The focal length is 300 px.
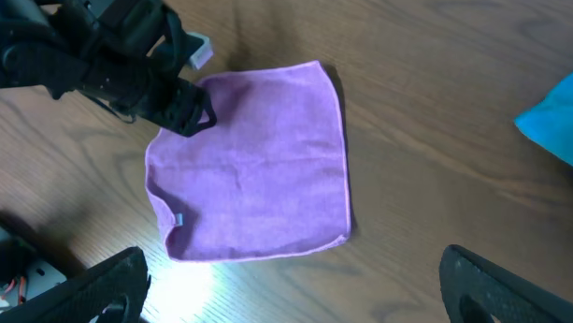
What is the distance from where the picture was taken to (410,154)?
1.398 feet

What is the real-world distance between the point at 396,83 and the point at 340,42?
112mm

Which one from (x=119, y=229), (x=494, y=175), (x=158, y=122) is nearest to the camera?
(x=158, y=122)

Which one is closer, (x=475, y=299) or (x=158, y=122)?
(x=475, y=299)

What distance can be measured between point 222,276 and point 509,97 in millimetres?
479

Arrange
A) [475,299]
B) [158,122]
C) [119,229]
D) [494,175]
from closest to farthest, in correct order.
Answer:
[475,299] < [158,122] < [494,175] < [119,229]

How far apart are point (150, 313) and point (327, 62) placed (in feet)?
1.476

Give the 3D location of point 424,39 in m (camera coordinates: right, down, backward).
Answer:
(0.216, -0.190, -0.467)

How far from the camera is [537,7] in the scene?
1.493 feet

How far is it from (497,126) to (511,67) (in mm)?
97

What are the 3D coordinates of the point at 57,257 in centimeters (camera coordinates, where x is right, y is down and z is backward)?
(-34.6, 14.6, -45.8)

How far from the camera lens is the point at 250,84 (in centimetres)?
48.6

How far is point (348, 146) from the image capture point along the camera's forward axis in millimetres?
441

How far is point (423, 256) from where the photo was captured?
1.286 feet

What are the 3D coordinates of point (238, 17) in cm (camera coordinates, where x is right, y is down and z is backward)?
(-8.2, -25.0, -52.2)

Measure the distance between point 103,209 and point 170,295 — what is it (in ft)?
0.563

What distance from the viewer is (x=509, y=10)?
18.10 inches

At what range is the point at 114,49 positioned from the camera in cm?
28.5

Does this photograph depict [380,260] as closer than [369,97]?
Yes

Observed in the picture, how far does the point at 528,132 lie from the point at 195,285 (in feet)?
1.624

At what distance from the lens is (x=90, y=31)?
0.853 ft

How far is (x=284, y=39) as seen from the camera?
49.9 centimetres

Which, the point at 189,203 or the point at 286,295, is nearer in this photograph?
the point at 286,295
